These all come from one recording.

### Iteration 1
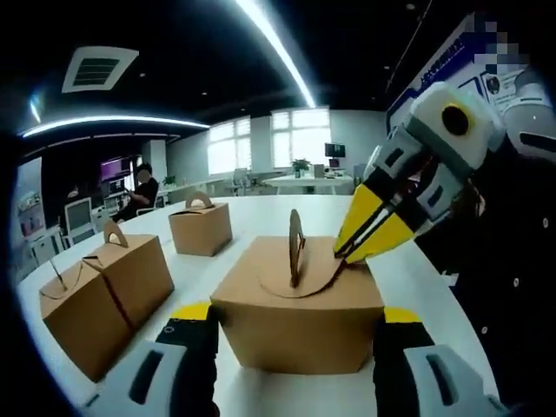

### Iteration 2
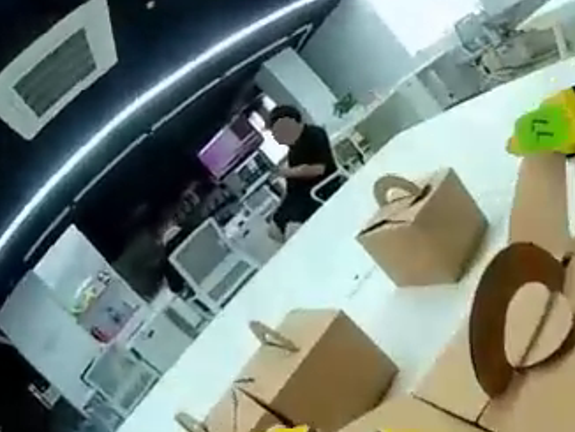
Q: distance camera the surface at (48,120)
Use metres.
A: 2.37m.
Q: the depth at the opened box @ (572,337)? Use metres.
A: 0.11m.
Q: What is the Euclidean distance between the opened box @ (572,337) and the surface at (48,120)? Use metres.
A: 3.11m.
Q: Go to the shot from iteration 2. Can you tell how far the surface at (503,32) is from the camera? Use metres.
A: 3.52m.
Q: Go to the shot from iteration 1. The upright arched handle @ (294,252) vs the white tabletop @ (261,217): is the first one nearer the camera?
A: Yes.
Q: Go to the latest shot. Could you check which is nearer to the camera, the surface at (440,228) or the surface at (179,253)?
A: The surface at (440,228).
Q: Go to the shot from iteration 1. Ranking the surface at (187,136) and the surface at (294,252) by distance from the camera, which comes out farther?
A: The surface at (187,136).
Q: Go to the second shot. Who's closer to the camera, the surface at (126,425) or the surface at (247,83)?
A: The surface at (126,425).
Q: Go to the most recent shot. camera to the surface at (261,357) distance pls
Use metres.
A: 0.32m.
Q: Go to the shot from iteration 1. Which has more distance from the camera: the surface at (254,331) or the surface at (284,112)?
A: The surface at (284,112).
